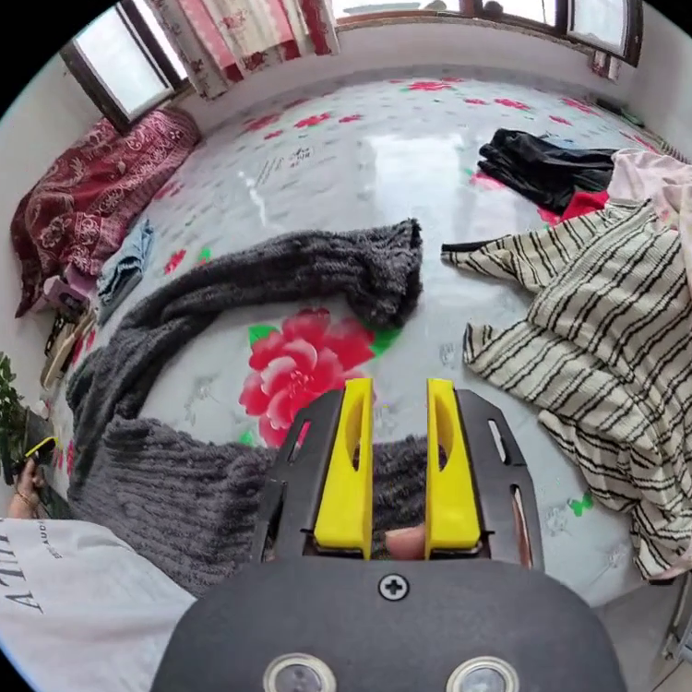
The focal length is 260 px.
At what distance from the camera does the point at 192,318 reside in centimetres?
46.9

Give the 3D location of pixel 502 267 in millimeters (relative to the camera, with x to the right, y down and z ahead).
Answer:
(225, -126, 334)

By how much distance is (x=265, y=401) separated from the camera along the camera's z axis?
1.246 ft

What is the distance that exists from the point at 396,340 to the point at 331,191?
1.395ft

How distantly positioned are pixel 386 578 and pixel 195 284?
1.770 ft

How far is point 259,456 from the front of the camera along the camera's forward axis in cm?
30.8

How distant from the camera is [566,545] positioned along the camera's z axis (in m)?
0.172

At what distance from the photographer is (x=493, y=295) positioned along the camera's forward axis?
340mm

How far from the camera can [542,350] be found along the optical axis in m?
0.269

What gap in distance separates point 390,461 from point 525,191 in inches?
22.79

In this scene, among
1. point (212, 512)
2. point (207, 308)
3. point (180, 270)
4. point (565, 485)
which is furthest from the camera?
point (180, 270)

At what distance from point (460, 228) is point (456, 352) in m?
0.245

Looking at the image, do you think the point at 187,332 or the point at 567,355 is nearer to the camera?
the point at 567,355

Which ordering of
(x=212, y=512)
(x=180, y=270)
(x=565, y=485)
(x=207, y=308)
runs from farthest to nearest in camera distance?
(x=180, y=270)
(x=207, y=308)
(x=212, y=512)
(x=565, y=485)

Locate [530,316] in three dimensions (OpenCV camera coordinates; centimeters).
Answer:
(24.2, -4.8, 29.1)

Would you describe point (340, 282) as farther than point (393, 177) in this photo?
No

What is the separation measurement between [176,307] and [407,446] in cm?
49.2

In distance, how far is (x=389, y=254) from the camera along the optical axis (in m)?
0.354

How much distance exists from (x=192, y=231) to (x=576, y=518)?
3.580 feet

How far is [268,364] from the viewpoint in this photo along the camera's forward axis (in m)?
0.405

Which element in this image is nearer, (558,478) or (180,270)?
(558,478)

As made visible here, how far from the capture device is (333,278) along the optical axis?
35.8cm

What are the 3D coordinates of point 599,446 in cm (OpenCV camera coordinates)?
(29.0, 10.4, 18.8)
